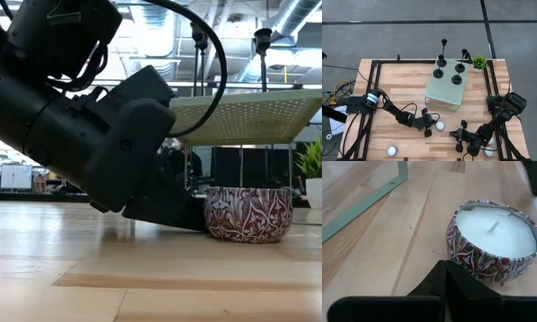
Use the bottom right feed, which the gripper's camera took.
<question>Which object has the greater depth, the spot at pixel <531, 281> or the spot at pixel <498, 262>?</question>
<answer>spot at pixel <531, 281></answer>
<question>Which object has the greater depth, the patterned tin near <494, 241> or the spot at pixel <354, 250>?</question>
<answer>spot at pixel <354, 250></answer>
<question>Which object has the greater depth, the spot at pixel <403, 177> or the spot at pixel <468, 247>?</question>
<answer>spot at pixel <403, 177></answer>
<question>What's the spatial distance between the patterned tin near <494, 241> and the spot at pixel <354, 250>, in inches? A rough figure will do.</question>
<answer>5</answer>
